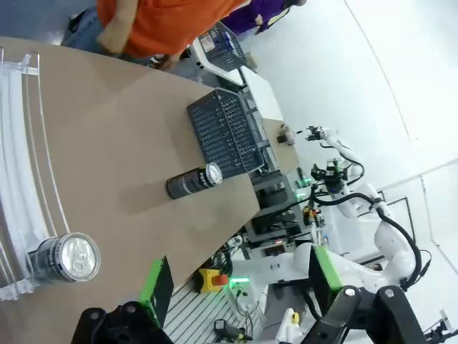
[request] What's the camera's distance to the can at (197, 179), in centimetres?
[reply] 59.5 cm
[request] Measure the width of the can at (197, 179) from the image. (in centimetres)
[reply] 5.3 cm
